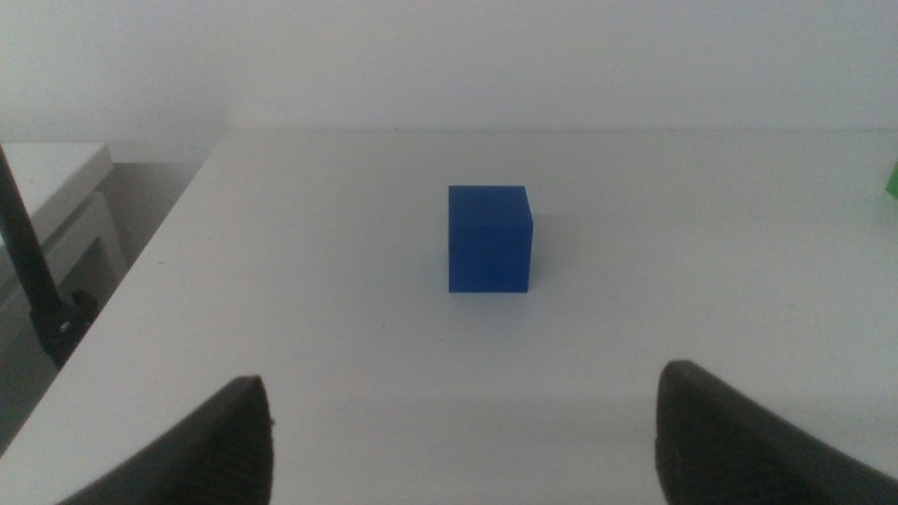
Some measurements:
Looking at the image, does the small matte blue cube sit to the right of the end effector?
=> Yes.
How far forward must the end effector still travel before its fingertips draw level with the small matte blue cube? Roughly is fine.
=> 25 cm.
